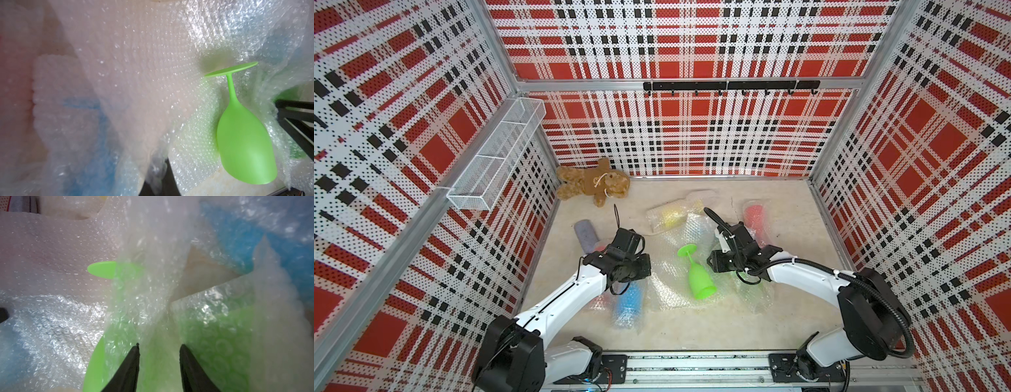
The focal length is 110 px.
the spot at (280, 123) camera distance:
17 cm
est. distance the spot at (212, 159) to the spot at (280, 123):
12 cm
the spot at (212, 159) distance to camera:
21 cm
